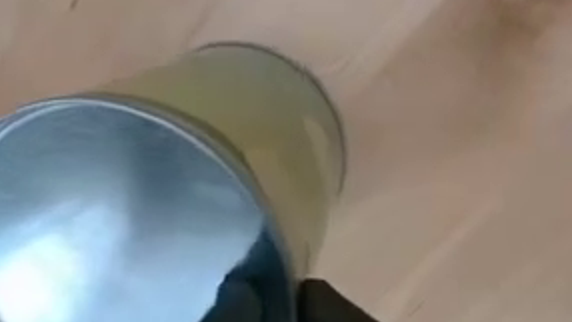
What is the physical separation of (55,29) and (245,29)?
0.195ft

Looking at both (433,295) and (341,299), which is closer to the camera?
(341,299)

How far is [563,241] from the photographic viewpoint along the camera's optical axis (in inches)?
7.38

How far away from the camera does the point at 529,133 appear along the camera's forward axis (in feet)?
0.593

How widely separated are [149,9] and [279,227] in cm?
10.8

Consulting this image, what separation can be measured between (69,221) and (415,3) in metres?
0.110

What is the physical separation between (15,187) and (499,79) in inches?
4.97

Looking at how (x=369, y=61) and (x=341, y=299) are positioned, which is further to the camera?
(x=369, y=61)

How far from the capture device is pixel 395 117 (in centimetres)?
18.5

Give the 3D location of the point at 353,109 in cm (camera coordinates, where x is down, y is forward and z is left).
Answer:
(-1.4, 18.6, -1.8)

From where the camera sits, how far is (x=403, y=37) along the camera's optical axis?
0.587 ft

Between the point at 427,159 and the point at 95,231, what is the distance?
0.106 meters

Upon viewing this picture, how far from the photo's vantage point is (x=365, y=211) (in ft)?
0.636

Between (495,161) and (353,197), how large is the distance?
40 millimetres

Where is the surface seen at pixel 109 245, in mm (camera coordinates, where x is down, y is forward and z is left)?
(15, 112, 32)

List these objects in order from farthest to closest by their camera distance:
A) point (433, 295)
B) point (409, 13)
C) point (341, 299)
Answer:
point (433, 295) > point (409, 13) > point (341, 299)

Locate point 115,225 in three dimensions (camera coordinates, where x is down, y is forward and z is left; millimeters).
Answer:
(11, 111, 30)

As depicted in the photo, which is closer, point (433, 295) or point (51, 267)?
point (51, 267)

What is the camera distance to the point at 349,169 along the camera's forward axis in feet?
0.626

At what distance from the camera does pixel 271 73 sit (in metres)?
0.171

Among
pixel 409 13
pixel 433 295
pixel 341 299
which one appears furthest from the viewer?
pixel 433 295

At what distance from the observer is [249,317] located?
0.291ft

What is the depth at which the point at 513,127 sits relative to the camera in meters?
0.181
